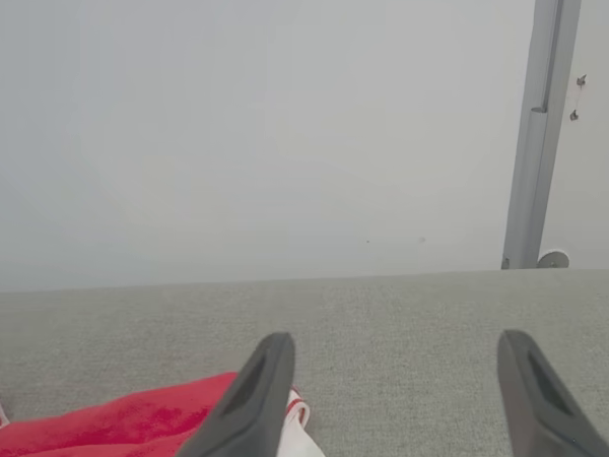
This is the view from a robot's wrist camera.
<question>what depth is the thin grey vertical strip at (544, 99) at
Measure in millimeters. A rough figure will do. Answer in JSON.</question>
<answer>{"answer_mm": 566}</answer>
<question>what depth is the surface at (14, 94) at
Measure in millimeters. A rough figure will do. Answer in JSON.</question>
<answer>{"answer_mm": 544}</answer>
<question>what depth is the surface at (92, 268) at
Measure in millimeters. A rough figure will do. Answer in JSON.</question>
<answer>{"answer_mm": 631}</answer>
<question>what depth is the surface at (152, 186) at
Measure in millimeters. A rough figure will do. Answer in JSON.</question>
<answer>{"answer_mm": 584}</answer>
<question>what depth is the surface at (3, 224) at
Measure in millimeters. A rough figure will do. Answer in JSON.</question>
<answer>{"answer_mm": 610}</answer>
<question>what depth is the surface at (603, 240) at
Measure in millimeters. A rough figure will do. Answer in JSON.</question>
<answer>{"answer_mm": 639}</answer>
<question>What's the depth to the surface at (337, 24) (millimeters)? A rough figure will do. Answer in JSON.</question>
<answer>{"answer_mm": 501}</answer>
